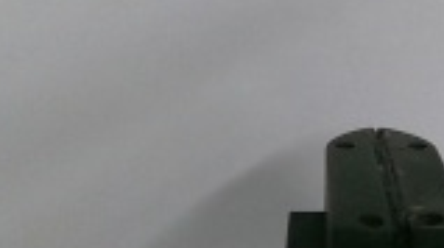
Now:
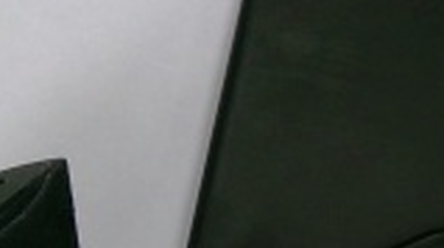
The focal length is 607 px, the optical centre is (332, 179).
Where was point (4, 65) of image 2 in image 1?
[368, 105]
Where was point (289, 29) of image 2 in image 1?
out of view
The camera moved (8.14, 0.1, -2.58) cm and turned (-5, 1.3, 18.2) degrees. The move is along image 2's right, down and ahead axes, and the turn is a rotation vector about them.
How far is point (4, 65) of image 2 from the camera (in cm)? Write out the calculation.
Match in image 1: (368, 105)
Lens distortion: small
With the camera's turn undone = (368, 105) rotated by (5, -1.3, -18.2) degrees = (321, 46)
Disparity in x = 321 - 4 = 317 px
Pixels from centre = 321 - 332 = -11 px
Depth = (focal length · move right - pixels from centre · move ahead) / disparity = (607 · 8.14 - (-11) · (-2.58)) / 317 = (4940.98 - 28.38) / 317 = 4912.6 / 317 = 15.5 cm
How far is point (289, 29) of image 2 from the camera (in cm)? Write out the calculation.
Match in image 1: out of view, so can't triangulate
Depth ≈ 15.2 cm
